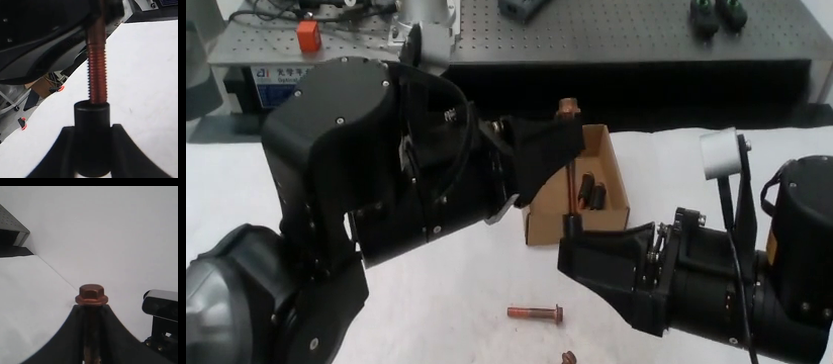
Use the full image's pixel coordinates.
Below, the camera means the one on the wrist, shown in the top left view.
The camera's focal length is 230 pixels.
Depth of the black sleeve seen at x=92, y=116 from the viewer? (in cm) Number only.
10.2
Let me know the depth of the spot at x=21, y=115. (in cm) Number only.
261.0
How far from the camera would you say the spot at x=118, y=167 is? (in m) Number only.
0.092
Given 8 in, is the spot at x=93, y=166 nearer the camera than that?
yes
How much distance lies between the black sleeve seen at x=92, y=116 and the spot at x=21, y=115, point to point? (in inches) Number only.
103.8
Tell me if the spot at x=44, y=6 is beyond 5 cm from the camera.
yes
